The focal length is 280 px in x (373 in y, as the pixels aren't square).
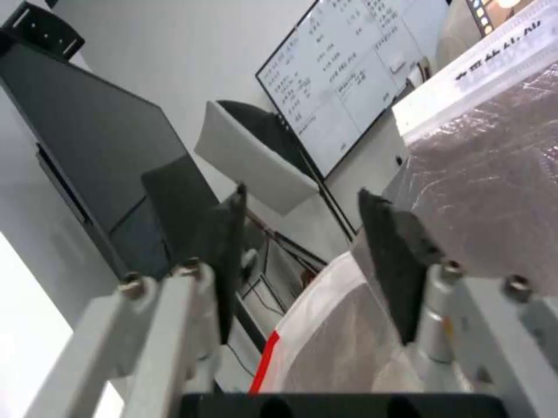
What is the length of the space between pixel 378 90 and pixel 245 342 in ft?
7.157

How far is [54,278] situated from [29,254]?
67 millimetres

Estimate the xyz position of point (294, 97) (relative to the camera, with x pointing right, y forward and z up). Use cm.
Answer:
(12.7, 264.0, 78.0)

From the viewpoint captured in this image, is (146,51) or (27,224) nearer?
(27,224)

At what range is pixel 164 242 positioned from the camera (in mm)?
818

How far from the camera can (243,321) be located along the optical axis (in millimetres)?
1383

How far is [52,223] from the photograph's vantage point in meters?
0.774

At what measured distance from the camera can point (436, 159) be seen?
0.217 meters

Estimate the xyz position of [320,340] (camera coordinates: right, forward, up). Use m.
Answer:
(0.036, 0.255, -0.089)

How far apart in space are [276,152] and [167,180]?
2.410 ft

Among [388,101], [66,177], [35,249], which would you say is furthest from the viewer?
[388,101]

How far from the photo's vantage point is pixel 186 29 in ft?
9.002

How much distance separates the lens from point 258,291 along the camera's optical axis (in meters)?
1.864

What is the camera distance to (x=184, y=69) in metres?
2.791

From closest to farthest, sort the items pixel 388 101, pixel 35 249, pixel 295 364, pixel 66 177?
1. pixel 295 364
2. pixel 66 177
3. pixel 35 249
4. pixel 388 101

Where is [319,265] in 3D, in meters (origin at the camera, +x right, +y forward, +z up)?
(0.393, 2.889, -0.429)

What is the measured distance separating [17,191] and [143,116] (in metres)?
0.513

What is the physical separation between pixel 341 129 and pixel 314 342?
2.602 meters

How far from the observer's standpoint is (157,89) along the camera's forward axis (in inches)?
111.07

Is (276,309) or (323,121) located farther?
(323,121)

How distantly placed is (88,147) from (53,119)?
0.274 feet

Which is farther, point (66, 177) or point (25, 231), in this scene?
point (25, 231)

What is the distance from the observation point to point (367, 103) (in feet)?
8.836
